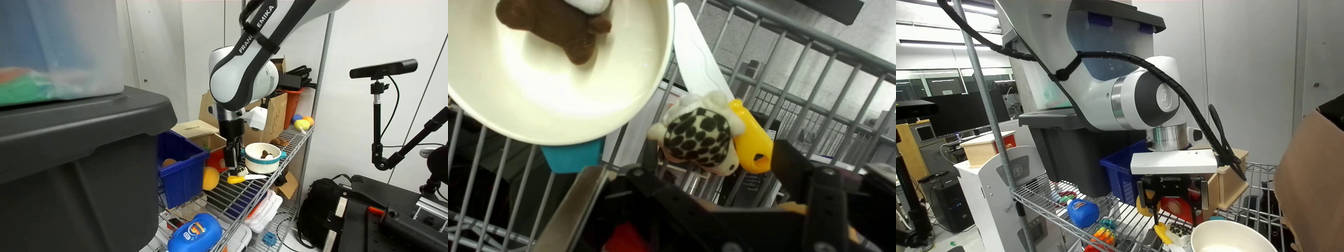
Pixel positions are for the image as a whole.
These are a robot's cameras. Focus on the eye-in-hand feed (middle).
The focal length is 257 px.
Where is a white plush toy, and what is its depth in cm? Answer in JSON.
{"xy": [697, 134], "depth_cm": 16.5}
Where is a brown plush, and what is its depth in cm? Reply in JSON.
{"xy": [559, 28], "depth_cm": 15.0}
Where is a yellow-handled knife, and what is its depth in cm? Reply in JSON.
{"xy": [751, 141], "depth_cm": 18.1}
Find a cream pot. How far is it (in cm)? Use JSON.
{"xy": [630, 87], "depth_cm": 17.8}
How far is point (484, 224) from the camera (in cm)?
22.4
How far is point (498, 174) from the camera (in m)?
0.21
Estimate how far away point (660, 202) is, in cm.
9.0
